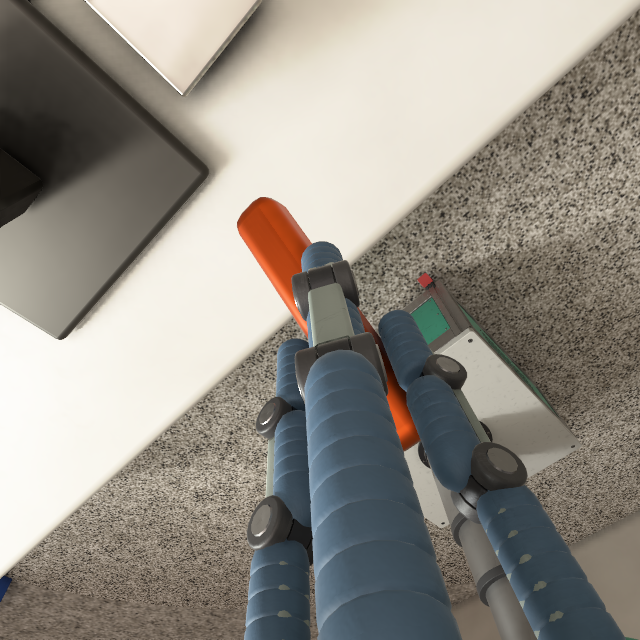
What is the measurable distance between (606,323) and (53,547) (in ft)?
7.262

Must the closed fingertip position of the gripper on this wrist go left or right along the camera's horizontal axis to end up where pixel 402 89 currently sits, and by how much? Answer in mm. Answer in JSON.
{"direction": "right", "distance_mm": 59}

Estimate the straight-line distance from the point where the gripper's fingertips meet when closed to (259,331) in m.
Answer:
0.309

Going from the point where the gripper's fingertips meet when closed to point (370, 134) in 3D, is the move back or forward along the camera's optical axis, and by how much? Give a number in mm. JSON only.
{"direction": "forward", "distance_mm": 206}

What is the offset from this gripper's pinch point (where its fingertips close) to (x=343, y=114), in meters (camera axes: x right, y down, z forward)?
(0.011, -0.175, 0.197)

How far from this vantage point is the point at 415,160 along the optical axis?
395mm

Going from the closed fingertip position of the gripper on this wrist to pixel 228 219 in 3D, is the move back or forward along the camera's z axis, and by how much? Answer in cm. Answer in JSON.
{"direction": "forward", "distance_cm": 23.6}

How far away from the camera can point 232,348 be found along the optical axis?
0.485 meters

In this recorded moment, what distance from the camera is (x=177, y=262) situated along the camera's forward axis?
0.431 meters

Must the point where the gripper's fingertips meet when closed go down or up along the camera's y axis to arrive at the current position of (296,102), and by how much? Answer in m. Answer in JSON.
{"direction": "up", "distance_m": 0.182}

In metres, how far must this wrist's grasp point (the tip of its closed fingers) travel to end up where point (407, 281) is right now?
1.145

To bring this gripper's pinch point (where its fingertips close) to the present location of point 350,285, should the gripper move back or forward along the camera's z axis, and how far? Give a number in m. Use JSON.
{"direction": "back", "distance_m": 0.047}

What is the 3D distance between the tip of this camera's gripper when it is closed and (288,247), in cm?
4.6

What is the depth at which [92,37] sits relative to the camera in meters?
0.335

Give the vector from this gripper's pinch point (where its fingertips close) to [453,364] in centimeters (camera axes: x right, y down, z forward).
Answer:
(3.8, 1.1, -2.0)

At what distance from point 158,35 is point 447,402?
32.9 cm

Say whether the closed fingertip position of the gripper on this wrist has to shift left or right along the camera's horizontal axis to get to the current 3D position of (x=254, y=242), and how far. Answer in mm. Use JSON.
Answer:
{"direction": "left", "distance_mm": 38}

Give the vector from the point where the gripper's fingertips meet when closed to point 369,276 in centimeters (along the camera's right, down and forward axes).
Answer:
(13.2, -12.8, 109.7)

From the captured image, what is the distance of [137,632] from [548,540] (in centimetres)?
271.9

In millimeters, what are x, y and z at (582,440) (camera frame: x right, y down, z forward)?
(983, 451, 1675)
